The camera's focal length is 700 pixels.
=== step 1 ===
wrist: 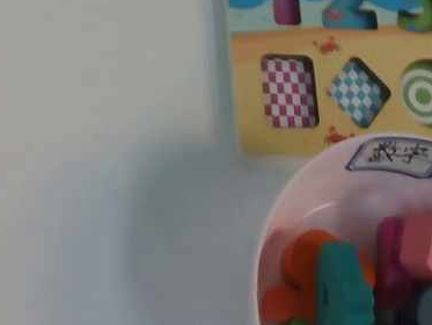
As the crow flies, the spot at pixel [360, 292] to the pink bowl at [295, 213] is 4.9 centimeters.
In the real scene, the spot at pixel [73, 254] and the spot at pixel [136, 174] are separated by 4.0 centimeters, point to point.
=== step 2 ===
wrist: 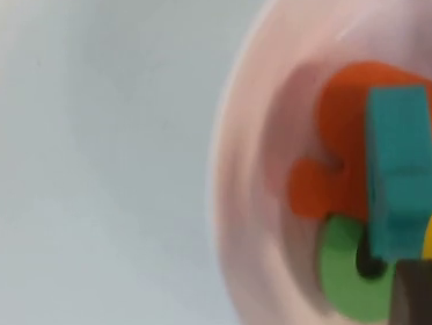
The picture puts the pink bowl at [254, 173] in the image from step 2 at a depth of 16.3 centimeters.
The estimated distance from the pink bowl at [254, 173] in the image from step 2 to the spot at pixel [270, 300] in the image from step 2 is 2.9 centimeters.
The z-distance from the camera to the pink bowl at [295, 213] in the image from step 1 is 28.6 centimeters.
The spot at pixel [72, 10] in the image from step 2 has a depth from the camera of 18.5 centimeters.
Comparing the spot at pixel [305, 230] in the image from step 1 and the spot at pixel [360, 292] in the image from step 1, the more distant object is the spot at pixel [305, 230] in the image from step 1.
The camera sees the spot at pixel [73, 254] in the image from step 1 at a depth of 27.3 centimeters.
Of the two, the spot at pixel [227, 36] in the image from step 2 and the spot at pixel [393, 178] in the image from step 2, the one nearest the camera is the spot at pixel [393, 178] in the image from step 2.
